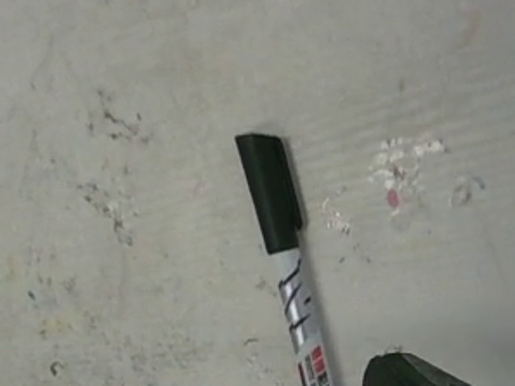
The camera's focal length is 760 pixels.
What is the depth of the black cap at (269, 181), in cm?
25.3
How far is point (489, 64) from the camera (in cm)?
22.4
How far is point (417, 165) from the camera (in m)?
0.23
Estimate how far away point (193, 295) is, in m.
0.28
